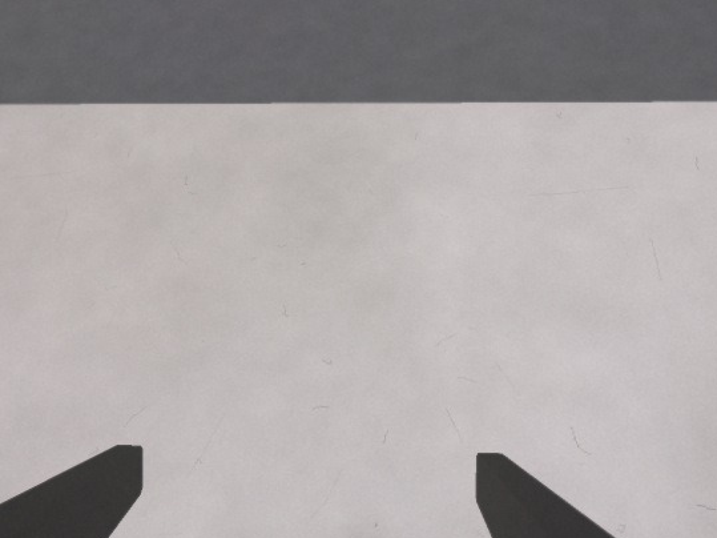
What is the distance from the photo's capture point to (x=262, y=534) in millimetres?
179

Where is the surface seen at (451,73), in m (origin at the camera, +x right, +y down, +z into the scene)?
(0.197, -0.414, 1.251)

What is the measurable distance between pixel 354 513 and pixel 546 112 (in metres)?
0.181

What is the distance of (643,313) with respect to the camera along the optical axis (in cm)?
19.9

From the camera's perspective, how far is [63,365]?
0.728 feet

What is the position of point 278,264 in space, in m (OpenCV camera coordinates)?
(-0.032, -0.002, 0.232)

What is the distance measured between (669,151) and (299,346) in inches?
6.43

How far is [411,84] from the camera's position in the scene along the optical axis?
1.253 meters

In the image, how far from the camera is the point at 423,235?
0.229 m

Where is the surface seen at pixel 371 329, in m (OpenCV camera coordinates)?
(0.005, 0.022, 0.211)

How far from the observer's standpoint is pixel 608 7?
128.4 centimetres

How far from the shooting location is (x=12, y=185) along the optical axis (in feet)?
0.918

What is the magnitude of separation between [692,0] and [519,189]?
1316 mm

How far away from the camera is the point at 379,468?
18.5 centimetres

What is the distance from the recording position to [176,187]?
263 millimetres
